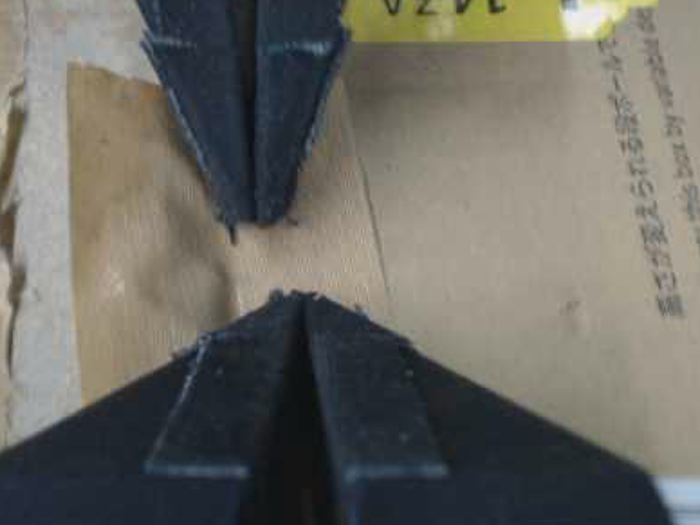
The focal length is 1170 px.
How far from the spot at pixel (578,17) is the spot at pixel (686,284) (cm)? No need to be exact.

about 5 cm

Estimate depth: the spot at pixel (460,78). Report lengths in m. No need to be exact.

about 0.20 m

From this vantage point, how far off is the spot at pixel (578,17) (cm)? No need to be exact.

about 21 cm

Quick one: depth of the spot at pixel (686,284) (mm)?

about 186 mm

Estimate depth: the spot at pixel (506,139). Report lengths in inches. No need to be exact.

about 8 in

